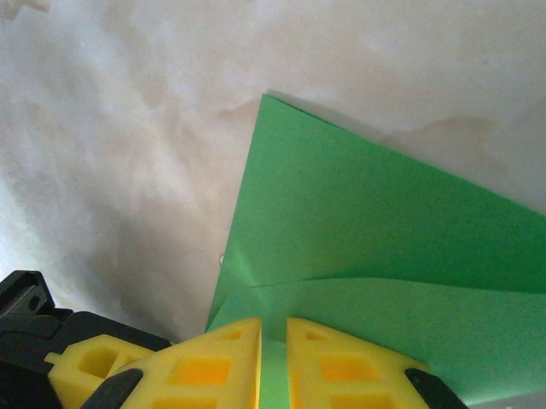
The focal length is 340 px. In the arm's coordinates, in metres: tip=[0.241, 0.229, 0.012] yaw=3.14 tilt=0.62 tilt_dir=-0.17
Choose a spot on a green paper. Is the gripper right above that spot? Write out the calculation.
Green paper: at (480, 338)
Where the gripper would land: (278, 331)
Offset right in the picture ≈ 0.046 m
Offset up in the picture ≈ 0.019 m (as if seen from straight overhead; perspective puts the point's pixel below the landing spot)
Picture right, in the arm's axes = (cos(yaw), sin(yaw)) = (cos(3.14), sin(3.14)) = (-1.000, 0.002)
Picture up, in the arm's axes = (-sin(yaw), cos(yaw)) = (-0.002, -1.000)
Move = offset right × picture right + offset up × picture up = 0.046 × (-1.000, 0.002) + 0.019 × (-0.002, -1.000) = (-0.046, -0.019) m
Goal = tip + move = (0.241, 0.229) + (-0.046, -0.019) = (0.195, 0.210) m
Length of the move = √((-0.046)² + (-0.019)²) = 0.050 m
Lined up (within 0.02 m)? 0.050 ≥ 0.02, so no
